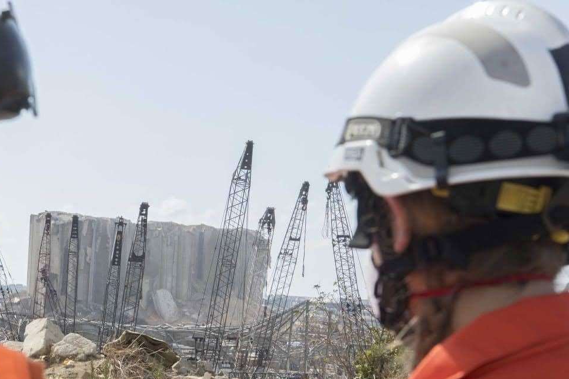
<question>What's the depth of the white helmet vent at (486, 49) in this frame (feet)? Tell me briefly.</question>
<answer>Its depth is about 4.6 ft.</answer>
<question>Check whether the white helmet vent at (486, 49) measures more than 0.3 ft from side to side. Answer yes or no.</question>
<answer>No.</answer>
